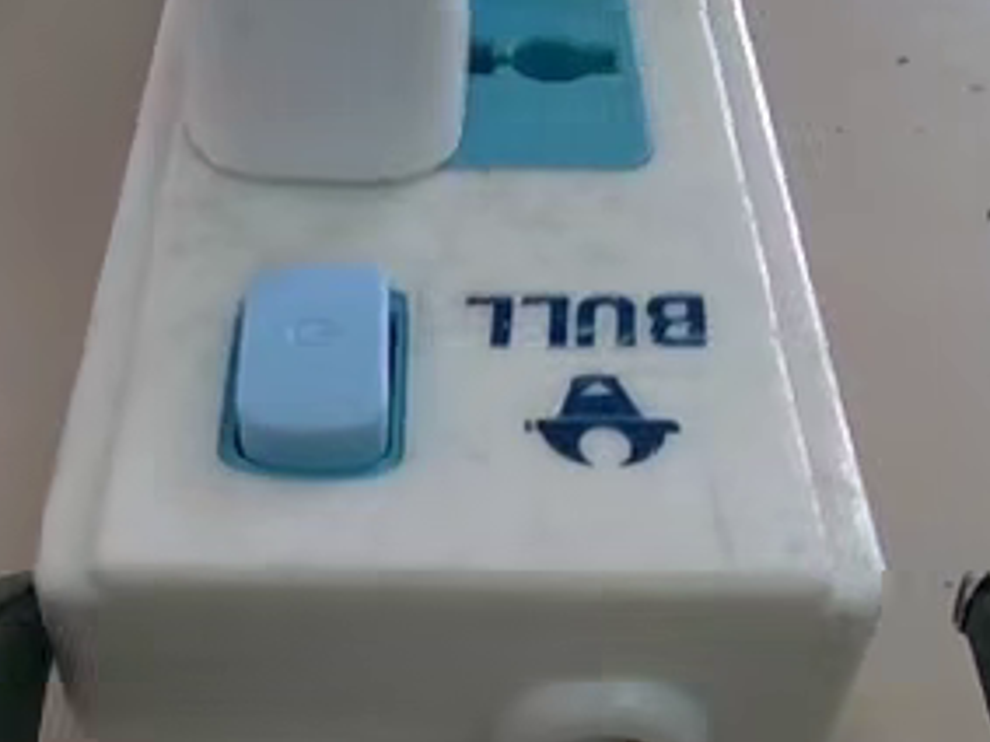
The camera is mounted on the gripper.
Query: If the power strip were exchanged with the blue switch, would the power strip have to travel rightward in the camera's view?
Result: No.
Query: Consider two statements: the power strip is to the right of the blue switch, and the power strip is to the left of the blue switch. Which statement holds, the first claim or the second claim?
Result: The first claim.
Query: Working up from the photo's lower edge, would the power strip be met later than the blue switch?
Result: No.
